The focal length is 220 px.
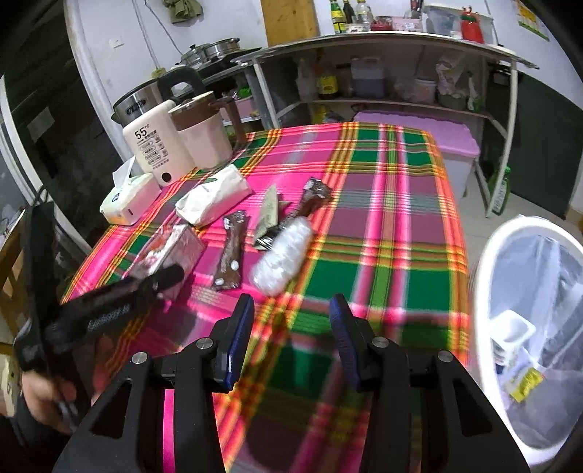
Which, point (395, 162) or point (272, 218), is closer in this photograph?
point (272, 218)

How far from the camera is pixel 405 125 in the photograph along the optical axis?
28.92 inches

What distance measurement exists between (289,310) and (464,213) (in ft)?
3.252

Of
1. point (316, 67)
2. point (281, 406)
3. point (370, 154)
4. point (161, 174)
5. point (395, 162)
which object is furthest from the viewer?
point (316, 67)

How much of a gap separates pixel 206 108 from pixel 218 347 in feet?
1.185

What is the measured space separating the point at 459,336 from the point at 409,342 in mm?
38

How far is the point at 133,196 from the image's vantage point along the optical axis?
0.324m

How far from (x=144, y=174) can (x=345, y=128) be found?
39.3cm

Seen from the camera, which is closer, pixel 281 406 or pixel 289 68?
pixel 281 406

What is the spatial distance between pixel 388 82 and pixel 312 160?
92.3 centimetres

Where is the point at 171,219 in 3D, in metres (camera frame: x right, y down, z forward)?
(-0.177, -0.037, 0.301)

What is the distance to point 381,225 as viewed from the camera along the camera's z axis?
0.635 feet

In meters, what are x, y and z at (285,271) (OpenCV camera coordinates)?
(-0.003, 0.020, 0.169)

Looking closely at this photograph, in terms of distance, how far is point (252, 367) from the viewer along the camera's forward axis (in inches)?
5.49

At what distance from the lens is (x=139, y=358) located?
6.3 cm

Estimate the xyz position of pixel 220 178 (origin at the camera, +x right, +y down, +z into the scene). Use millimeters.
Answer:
(-80, -77, 244)

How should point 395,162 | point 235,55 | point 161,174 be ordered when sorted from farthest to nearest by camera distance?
point 235,55 > point 161,174 > point 395,162

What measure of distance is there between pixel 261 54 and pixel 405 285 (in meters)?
0.968

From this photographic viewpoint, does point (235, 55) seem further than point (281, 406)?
Yes

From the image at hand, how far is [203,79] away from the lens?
0.823m

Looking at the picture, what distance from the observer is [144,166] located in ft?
1.176

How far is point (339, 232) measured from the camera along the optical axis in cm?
20.2

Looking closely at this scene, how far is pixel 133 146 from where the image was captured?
1.078 feet
